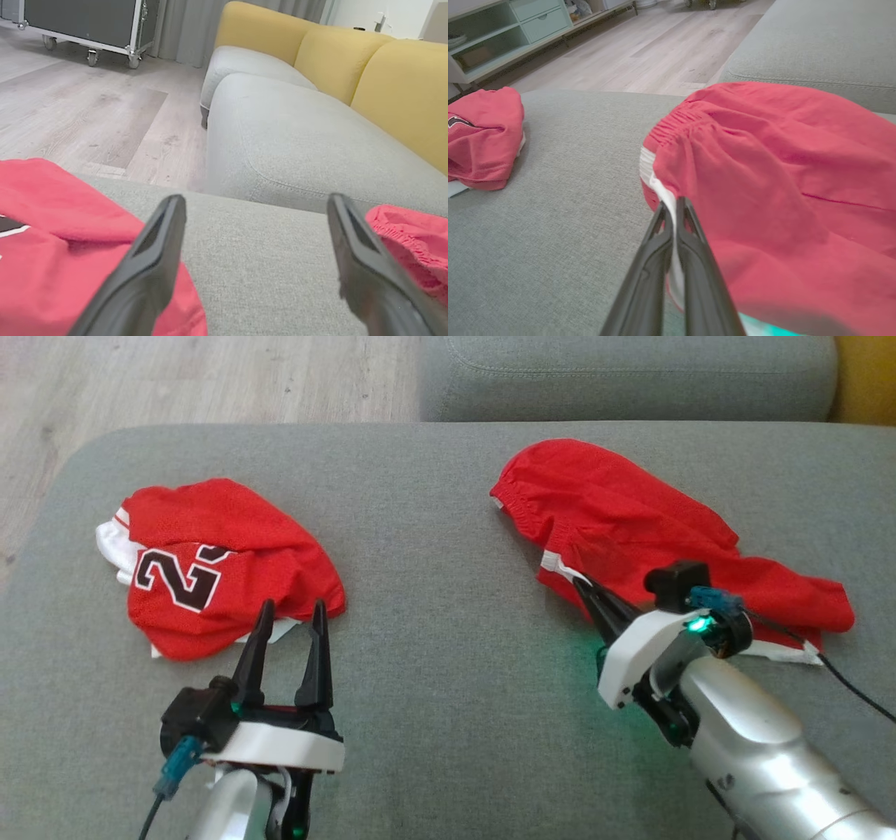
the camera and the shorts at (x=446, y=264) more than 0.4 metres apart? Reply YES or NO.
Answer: NO
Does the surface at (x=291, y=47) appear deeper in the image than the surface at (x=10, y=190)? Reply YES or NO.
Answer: YES
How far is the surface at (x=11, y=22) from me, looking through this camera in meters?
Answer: 3.22 metres
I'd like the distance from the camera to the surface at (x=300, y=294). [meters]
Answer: 0.27 metres
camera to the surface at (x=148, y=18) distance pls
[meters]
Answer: 2.75 metres
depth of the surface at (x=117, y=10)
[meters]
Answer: 2.34 metres
